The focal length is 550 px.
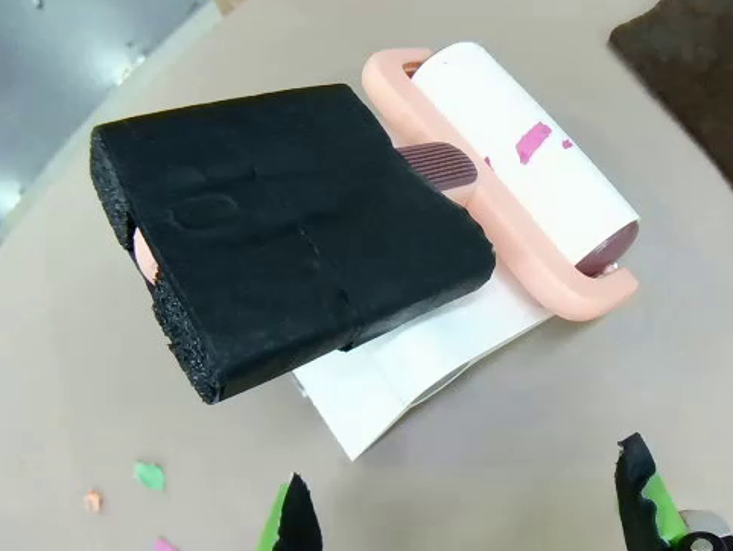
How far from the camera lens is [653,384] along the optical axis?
0.21 meters

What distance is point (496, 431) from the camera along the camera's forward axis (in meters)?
0.23

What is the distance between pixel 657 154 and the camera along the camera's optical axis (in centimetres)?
23.4

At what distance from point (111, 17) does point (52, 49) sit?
15.9 cm

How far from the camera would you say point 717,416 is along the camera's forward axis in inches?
8.03

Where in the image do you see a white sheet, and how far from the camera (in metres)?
(411, 358), 0.160 metres

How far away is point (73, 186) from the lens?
0.33 m

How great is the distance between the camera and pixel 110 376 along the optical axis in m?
0.29

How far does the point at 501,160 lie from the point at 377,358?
85mm

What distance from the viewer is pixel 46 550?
28.0 centimetres

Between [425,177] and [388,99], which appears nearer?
[425,177]

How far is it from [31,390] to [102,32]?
3.664ft

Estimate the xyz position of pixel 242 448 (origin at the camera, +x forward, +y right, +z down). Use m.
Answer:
(0.258, -0.062, 0.084)

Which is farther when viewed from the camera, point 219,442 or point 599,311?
point 219,442

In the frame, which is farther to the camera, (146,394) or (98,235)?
(98,235)

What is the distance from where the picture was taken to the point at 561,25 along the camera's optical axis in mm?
260

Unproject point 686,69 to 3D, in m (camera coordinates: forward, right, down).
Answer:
(0.228, 0.156, -0.104)

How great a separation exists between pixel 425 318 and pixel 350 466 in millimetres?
112

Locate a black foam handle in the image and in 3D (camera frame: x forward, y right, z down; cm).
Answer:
[288, 239], at (13.3, -1.9, -0.9)
